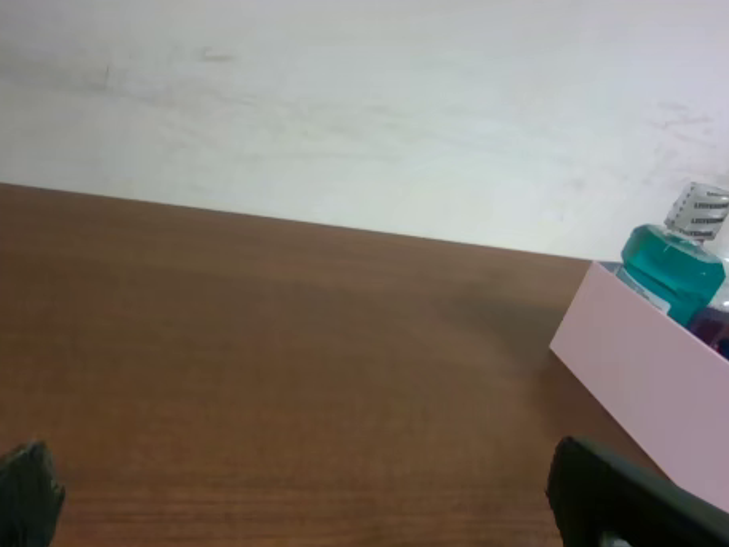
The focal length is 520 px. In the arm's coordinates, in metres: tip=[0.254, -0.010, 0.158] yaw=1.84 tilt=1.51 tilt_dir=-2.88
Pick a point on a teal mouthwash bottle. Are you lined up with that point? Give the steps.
Teal mouthwash bottle: at (670, 271)
Spot straight below the gripper: below the picture
Error right in the picture ≈ 0.280 m
Error up in the picture ≈ 0.270 m
Picture right, in the arm's axes = (cos(yaw), sin(yaw)) = (cos(1.84), sin(1.84)) = (-0.266, 0.964)
Picture up, in the arm's axes = (-sin(yaw), cos(yaw)) = (-0.964, -0.266)
Move = error right × picture right + error up × picture up = 0.280 × (-0.266, 0.964) + 0.270 × (-0.964, -0.266) = (-0.335, 0.198) m
New position = tip + move = (0.254, -0.010) + (-0.335, 0.198) = (-0.081, 0.188) m
Distance to move = √((-0.335)² + 0.198²) = 0.389 m
Lined up (within 0.02 m)? 0.389 ≥ 0.02, so no
